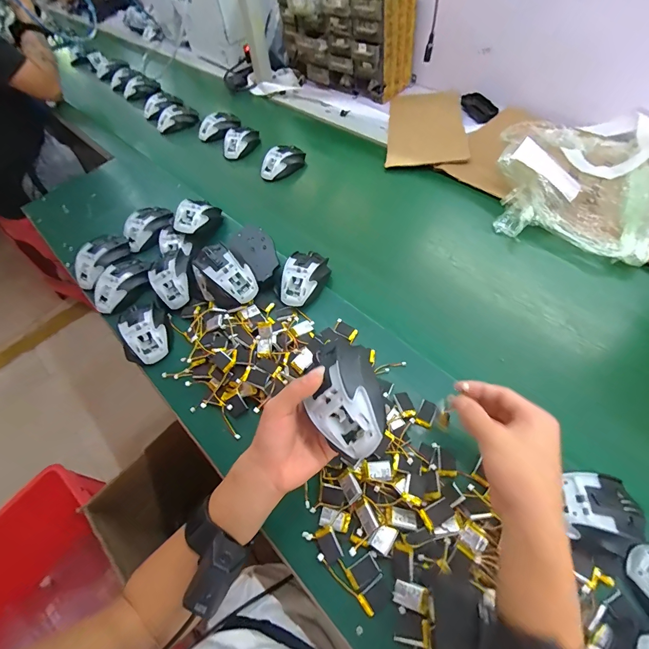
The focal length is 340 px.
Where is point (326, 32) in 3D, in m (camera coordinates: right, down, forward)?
(0.006, -0.757, 0.885)

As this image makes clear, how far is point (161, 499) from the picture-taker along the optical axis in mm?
760

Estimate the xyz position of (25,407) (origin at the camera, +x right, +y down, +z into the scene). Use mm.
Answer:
(-1287, 359, 1472)

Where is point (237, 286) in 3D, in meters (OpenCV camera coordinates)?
(-0.137, -0.061, 0.543)

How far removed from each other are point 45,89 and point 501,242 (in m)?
1.430

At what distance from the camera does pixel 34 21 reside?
105.4 centimetres

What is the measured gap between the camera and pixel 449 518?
1.160ft

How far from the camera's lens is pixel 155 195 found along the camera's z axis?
93.2 cm

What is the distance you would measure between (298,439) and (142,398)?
1.537 metres

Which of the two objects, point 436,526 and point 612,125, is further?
point 612,125

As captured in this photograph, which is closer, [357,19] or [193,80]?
[357,19]

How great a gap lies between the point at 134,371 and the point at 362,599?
1528 mm

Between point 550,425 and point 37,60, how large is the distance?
166.1 cm

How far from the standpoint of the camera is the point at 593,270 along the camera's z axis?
1.871ft

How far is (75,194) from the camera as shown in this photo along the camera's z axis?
82.6 cm

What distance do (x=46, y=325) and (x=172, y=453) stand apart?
149.8cm

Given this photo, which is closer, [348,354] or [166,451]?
[348,354]

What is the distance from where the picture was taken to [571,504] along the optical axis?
0.338 m

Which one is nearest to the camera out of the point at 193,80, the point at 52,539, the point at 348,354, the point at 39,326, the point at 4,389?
the point at 348,354

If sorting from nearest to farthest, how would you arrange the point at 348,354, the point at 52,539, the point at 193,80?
the point at 348,354 < the point at 52,539 < the point at 193,80

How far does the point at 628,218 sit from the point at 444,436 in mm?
513

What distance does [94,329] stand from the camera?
5.208 feet

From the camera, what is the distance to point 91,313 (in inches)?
65.77
